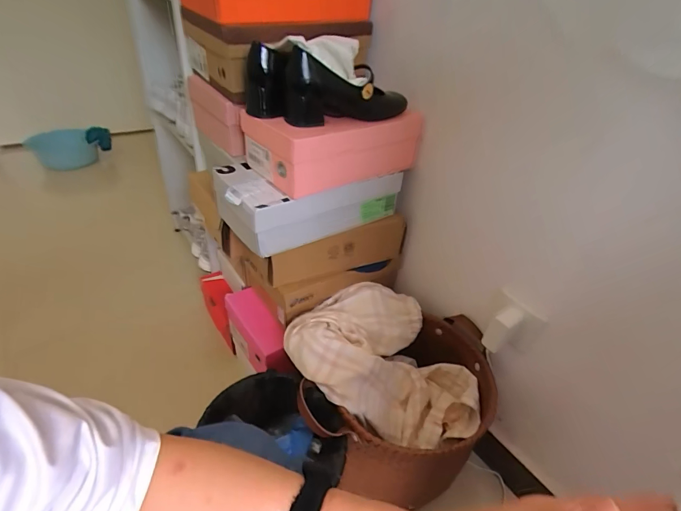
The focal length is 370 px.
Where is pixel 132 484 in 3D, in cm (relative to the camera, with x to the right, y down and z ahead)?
(-13.6, 14.9, 24.1)

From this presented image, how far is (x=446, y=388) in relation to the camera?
788mm

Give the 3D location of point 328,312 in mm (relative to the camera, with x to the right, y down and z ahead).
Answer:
(-22, 110, 707)

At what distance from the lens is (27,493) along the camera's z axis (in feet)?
0.62

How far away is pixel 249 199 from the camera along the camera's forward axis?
0.59 m

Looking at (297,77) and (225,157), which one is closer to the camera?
(297,77)

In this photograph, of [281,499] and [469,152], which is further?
[469,152]

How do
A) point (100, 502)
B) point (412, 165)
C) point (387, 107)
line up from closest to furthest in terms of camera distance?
1. point (100, 502)
2. point (387, 107)
3. point (412, 165)

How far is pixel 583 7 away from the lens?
2.076ft

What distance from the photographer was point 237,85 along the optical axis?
64.0 cm

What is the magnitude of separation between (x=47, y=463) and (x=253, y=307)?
25.31 inches

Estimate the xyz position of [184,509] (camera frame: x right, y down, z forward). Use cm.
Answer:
(-10.2, 16.5, 24.1)

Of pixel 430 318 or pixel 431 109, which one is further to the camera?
pixel 430 318

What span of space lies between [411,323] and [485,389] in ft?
0.59

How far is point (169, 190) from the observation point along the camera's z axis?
1.38m

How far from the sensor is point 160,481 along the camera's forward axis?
9.72 inches

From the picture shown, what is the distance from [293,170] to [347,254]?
236 mm

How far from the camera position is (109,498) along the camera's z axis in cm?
22.5

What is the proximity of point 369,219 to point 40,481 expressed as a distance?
2.050 feet

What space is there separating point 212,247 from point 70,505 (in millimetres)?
981

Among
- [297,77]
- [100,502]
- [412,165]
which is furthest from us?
[412,165]

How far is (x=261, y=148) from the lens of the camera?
62.0 centimetres
